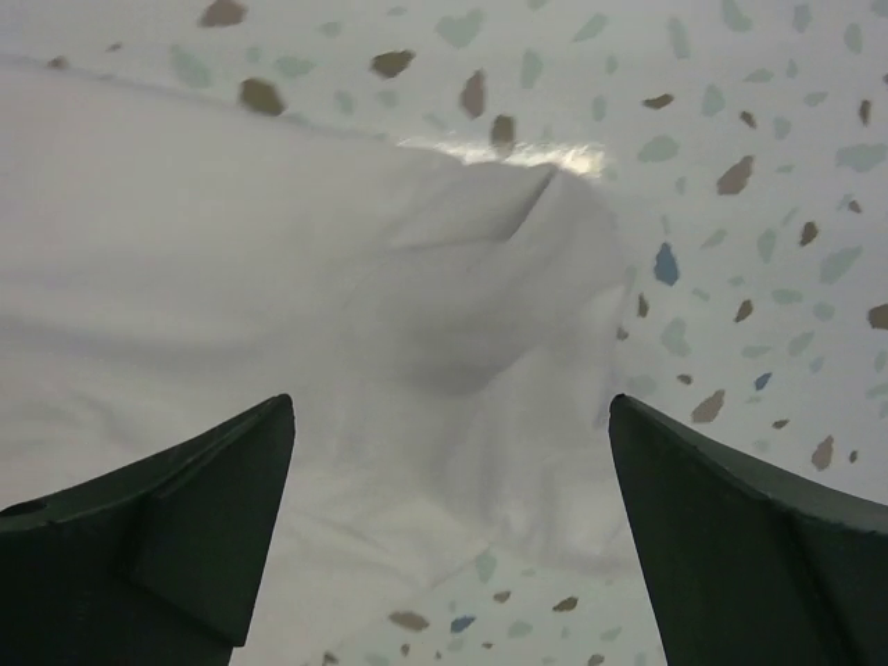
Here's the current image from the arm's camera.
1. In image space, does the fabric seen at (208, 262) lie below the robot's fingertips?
No.
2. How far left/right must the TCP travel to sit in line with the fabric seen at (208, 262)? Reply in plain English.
The off-center distance of the fabric seen at (208, 262) from the gripper centerline is 0.119 meters to the left.
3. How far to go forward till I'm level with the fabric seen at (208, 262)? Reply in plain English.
Projected onto the approach axis, the distance from the fingertips to the fabric seen at (208, 262) comes to 0.116 meters.
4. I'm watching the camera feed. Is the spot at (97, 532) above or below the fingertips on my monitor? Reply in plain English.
In the shot, the spot at (97, 532) is below the fingertips.
